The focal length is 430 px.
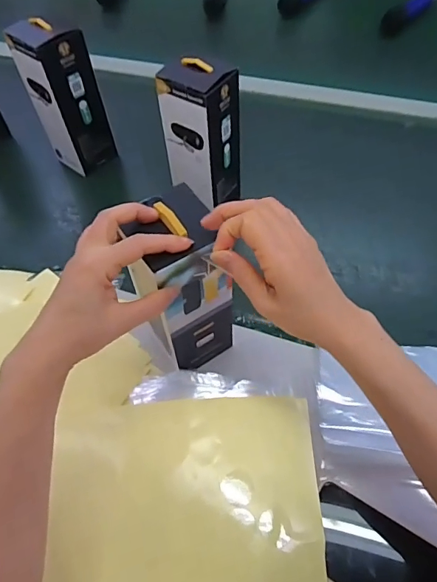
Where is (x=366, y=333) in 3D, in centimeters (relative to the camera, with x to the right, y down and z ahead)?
(11.1, 3.2, 31.4)

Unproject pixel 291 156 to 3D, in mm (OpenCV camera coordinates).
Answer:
(157, -288, 915)

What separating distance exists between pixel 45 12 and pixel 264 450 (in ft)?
5.721

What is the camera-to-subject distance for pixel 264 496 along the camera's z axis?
395mm

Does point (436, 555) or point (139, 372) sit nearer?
point (436, 555)

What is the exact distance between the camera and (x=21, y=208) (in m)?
0.821

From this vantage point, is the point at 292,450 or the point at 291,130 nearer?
the point at 292,450

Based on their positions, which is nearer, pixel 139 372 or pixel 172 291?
pixel 172 291

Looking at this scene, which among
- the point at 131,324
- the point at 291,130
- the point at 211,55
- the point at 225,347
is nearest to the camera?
the point at 131,324

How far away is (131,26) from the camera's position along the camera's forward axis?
1078mm

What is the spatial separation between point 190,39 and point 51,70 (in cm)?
56.9

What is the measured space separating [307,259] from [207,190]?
1.084 ft

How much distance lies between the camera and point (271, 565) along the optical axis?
365 mm

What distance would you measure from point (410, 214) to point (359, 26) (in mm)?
607

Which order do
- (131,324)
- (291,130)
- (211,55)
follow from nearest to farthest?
(131,324)
(291,130)
(211,55)

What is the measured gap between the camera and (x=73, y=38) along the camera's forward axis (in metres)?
0.590

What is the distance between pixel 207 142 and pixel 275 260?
302 mm

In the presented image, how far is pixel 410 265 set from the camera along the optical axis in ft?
2.803

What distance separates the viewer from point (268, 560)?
367 millimetres

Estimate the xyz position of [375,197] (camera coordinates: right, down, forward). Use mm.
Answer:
(328, -195, 879)

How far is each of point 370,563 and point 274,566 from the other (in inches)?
3.39

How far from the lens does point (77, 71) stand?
2.033ft

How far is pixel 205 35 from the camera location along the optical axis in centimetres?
106.0
